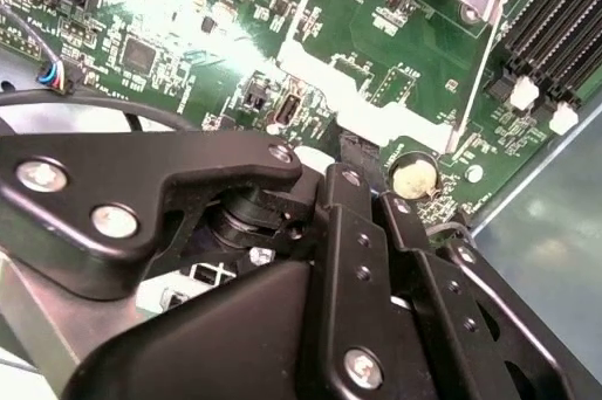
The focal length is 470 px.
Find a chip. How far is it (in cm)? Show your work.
Position in the image: (138, 60)
Edge pixels: (123, 50), (152, 65)
Span in pixels = √((152 - 123)² + (65 - 50)²) = 33 px
True span ≈ 1.2 cm
Distance from the camera = focal length × true span / span in pixels = 470 × 1.2 / 33 = 17.1 cm
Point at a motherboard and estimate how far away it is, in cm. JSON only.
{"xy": [322, 57], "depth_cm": 17.6}
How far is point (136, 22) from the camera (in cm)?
16.8
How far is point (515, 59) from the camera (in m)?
0.16
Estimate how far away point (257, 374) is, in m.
0.07
